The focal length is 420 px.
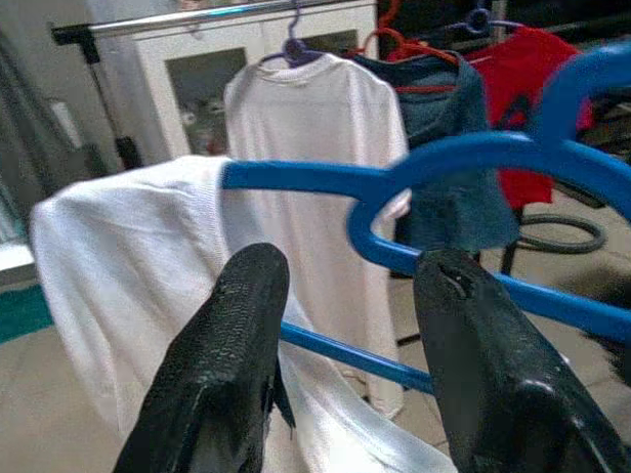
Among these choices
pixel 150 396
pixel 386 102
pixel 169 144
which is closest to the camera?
pixel 150 396

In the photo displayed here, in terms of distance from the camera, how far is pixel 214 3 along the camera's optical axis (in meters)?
1.43

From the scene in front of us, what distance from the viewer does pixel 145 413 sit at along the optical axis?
0.190ft

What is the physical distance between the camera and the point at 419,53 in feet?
2.37

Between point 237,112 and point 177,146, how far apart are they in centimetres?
53.7

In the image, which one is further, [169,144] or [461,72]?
[169,144]

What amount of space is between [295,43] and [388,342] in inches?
22.97

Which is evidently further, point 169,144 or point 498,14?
point 169,144

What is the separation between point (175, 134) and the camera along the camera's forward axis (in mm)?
1237

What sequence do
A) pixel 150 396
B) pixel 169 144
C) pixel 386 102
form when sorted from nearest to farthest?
pixel 150 396
pixel 386 102
pixel 169 144

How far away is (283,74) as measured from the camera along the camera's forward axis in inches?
27.89

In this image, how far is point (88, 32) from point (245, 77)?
0.823 ft

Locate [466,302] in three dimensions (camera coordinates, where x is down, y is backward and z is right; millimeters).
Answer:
(12, -76, 28)

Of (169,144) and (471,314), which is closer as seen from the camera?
(471,314)

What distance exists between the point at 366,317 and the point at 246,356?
800mm

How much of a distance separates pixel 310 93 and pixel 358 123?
3.88 inches

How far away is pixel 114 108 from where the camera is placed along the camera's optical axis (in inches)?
25.94

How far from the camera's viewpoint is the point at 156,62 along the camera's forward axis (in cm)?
114.4

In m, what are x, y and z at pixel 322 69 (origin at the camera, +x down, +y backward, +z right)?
(-0.269, -0.663, 0.011)

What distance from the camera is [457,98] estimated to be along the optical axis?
0.68 metres

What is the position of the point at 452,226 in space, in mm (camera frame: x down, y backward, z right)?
(-18, -793, 262)

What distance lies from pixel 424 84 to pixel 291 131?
251 millimetres

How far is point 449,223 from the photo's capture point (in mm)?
793
